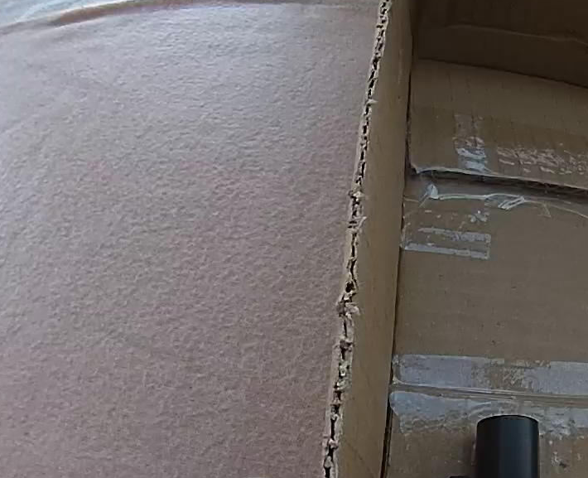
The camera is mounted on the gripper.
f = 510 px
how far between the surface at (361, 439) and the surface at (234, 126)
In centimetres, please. Roughly 15.1 cm.
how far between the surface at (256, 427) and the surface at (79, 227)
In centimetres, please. Roughly 10.6 cm.
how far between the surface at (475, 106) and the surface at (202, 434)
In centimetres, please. Roughly 16.4 cm.
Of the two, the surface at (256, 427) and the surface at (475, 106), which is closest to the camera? The surface at (256, 427).
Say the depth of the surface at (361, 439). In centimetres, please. Roughly 9.0 cm.
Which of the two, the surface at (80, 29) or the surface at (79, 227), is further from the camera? The surface at (80, 29).
